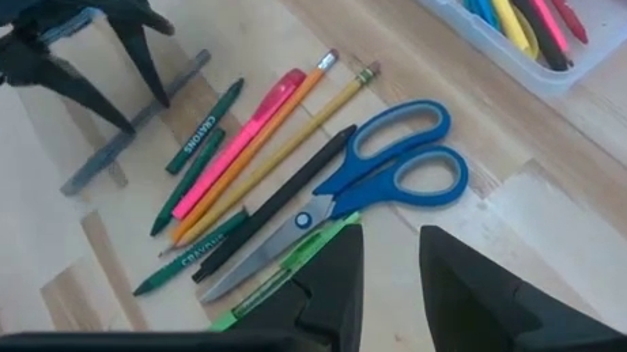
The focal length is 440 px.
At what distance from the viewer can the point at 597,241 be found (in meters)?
0.242

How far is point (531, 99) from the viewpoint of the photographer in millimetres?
284

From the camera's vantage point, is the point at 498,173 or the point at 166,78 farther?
the point at 166,78

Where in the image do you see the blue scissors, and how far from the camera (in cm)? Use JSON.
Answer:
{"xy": [362, 184], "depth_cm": 28.1}

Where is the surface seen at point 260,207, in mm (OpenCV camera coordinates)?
(-34, 20, 294)

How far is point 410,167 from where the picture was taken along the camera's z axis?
0.932 ft

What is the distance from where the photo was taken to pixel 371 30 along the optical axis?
334mm

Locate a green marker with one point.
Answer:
(280, 279)

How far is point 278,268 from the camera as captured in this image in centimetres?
28.1

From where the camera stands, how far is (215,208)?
30.3 centimetres

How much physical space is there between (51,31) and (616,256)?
15.13 inches

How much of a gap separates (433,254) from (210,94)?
288mm

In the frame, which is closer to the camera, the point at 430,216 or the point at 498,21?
the point at 430,216

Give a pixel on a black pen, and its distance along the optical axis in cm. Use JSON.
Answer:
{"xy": [280, 196], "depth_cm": 29.3}

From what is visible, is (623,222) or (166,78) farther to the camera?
(166,78)

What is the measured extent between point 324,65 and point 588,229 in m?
0.207

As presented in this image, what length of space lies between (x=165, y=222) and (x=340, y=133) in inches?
5.28

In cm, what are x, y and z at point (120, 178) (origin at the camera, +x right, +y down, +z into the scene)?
(-14.1, 0.2, 33.6)

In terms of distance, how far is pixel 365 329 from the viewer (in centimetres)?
25.6

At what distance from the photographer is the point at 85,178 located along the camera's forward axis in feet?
1.127
